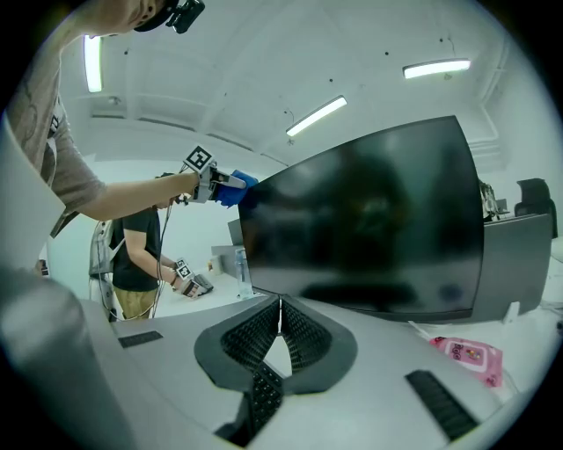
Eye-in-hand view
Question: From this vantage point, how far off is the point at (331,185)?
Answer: 0.8 ft

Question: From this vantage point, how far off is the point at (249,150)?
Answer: 9.7 ft

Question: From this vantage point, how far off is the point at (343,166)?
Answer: 0.7 ft

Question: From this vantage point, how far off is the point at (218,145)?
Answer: 7.9 ft

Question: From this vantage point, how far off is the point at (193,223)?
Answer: 6.4 ft

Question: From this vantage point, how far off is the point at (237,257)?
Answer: 1.9 ft

